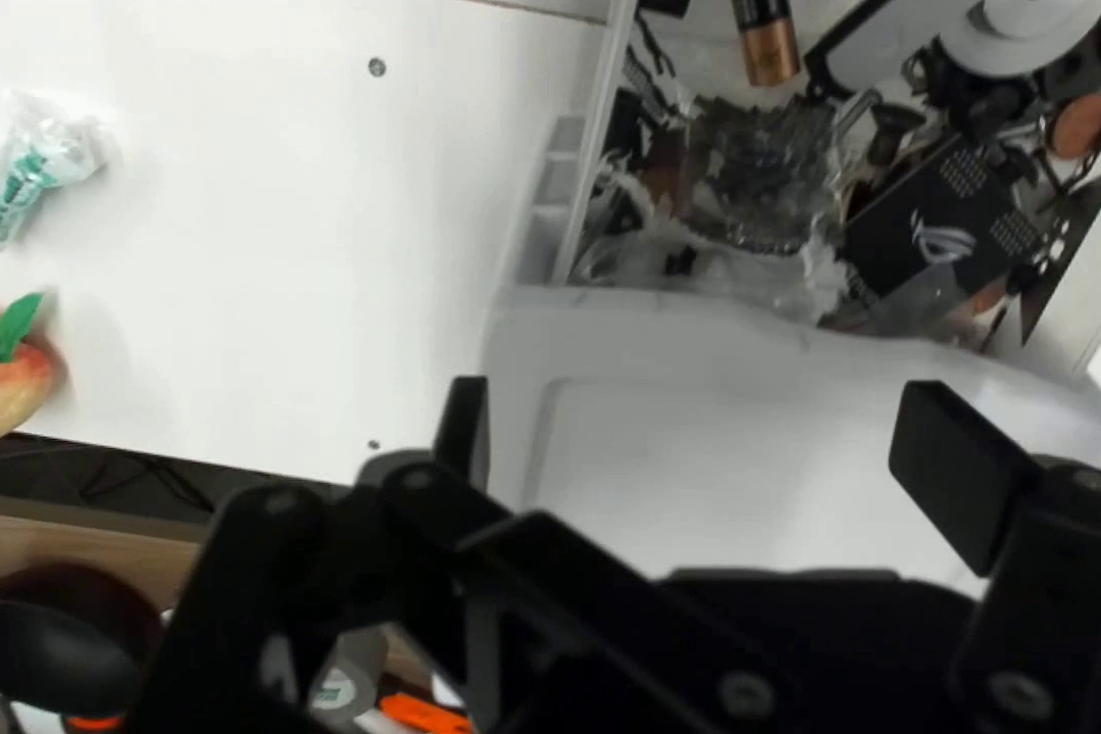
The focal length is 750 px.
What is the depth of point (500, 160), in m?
0.347
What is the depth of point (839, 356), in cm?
19.0
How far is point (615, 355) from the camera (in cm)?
19.4
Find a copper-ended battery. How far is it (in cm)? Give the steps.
Position in the image: (768, 51)
Edges: (741, 45), (795, 35)
Apparent size = √((795 - 741)² + (45 - 35)²) = 55 px
Real size ≈ 1.4 cm
Depth = focal length × real size / apparent size = 750 × 1.4 / 55 = 19.1 cm
